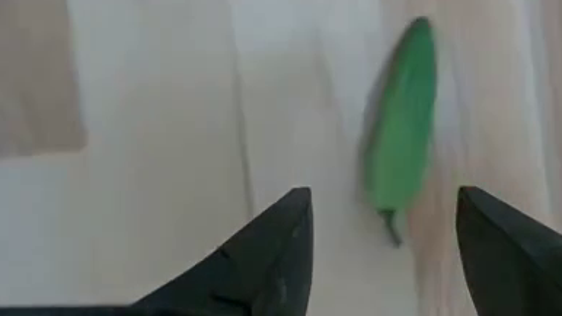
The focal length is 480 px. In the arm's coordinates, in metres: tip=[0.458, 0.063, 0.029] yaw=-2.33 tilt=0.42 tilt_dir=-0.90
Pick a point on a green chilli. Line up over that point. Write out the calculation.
Green chilli: at (401, 127)
Where the gripper would land: (375, 202)
Offset right in the image ≈ 0.007 m
Offset up in the image ≈ 0.020 m
Image right, in the arm's axes = (cos(yaw), sin(yaw)) = (cos(-2.33), sin(-2.33)) = (-0.688, -0.725)
Image up, in the arm's axes = (-sin(yaw), cos(yaw)) = (0.725, -0.688)
Move = offset right · image right + offset up · image up = 0.007 · (-0.688, -0.725) + 0.020 · (0.725, -0.688) = (0.010, -0.019) m
Target = tip + move = (0.458, 0.063) + (0.010, -0.019) = (0.468, 0.044) m
Distance to move = √(0.010² + (-0.019)²) = 0.021 m
Lined up to begin with (within 0.02 m)? 0.021 ≥ 0.02, so no
